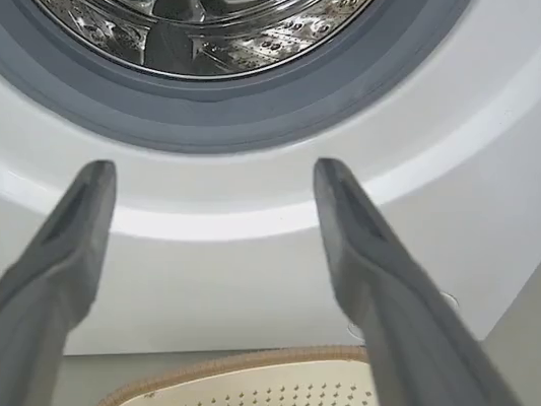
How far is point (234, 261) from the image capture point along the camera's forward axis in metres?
0.459

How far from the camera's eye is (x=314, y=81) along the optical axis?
38.6cm

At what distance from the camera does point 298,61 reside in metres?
0.418

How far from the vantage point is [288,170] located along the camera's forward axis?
41.0 centimetres

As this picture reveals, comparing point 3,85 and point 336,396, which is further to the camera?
point 336,396

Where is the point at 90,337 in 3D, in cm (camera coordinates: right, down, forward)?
(-19.5, 14.5, 54.3)

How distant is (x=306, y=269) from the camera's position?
1.571ft

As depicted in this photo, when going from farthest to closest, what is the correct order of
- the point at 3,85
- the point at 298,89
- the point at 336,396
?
the point at 336,396 > the point at 298,89 > the point at 3,85

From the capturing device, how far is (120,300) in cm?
49.2

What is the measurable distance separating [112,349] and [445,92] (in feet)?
1.436

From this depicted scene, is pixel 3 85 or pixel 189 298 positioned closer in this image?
pixel 3 85

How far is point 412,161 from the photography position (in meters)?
0.409

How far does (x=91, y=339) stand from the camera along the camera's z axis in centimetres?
54.8

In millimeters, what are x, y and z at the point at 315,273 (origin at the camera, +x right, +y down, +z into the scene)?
(40, 65, 483)

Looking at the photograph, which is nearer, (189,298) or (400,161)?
(400,161)

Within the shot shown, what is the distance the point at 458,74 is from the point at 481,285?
0.832 ft

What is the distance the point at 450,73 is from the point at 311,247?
186 millimetres

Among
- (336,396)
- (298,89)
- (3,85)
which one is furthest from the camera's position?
(336,396)

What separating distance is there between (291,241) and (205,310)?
0.137 meters

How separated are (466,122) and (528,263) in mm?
192

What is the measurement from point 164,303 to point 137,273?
0.195 ft

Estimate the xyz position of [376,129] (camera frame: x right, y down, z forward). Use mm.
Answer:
(80, -57, 388)

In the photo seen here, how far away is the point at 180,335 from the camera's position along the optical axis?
1.826 ft
